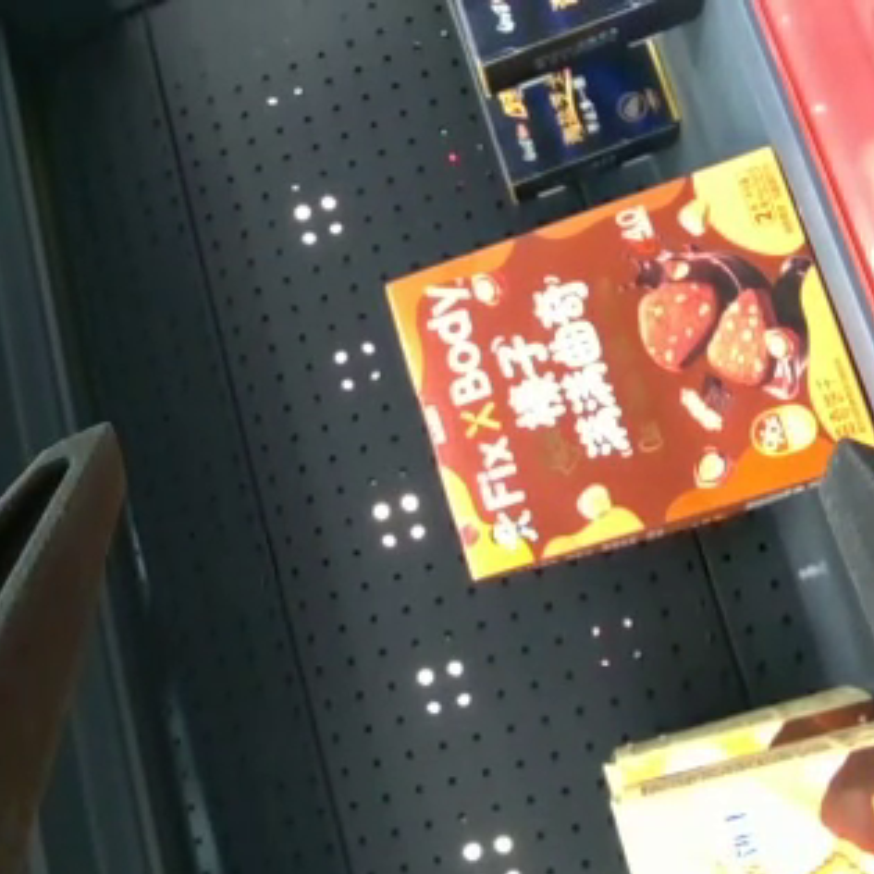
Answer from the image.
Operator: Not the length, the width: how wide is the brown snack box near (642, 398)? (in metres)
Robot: roughly 0.168 m
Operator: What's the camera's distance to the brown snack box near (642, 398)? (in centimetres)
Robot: roughly 37.0 cm
